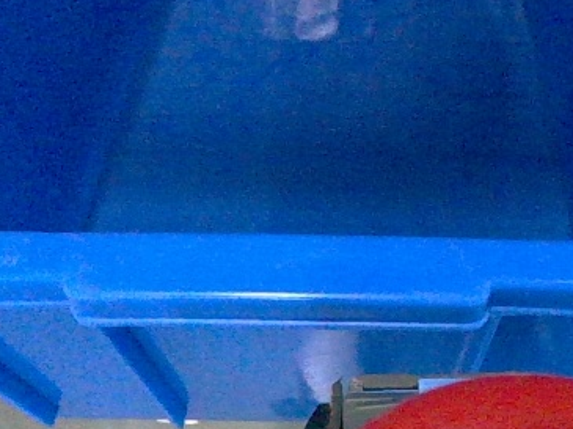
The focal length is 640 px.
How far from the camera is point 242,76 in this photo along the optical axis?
51.8cm

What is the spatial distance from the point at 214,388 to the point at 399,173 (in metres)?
0.224

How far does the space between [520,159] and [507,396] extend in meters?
0.396

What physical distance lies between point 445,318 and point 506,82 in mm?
355

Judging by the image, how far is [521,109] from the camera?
465 mm

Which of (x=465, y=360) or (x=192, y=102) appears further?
(x=192, y=102)

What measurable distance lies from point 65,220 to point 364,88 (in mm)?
235

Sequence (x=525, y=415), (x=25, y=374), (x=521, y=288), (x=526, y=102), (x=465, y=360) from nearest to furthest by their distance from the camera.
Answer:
(x=525, y=415)
(x=521, y=288)
(x=465, y=360)
(x=25, y=374)
(x=526, y=102)

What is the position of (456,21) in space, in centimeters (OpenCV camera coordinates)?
(14.0, -15.9, 53.4)

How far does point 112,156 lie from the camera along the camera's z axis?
18.51 inches

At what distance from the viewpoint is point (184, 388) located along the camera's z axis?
0.279 m

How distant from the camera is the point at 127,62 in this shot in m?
0.511

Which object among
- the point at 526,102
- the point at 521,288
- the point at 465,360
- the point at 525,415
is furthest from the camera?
the point at 526,102

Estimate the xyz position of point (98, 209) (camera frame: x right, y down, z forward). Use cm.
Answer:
(-12.2, -0.1, 44.2)

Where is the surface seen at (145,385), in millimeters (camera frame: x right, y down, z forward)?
(-57, 70, 261)

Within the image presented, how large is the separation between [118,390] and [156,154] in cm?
22.0

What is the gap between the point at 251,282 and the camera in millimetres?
183

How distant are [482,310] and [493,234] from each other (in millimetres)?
237

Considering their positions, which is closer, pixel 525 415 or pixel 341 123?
pixel 525 415

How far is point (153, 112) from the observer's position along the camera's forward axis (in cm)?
50.0

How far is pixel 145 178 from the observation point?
459 millimetres

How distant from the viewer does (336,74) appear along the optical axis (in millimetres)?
512

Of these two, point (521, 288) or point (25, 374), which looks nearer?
point (521, 288)
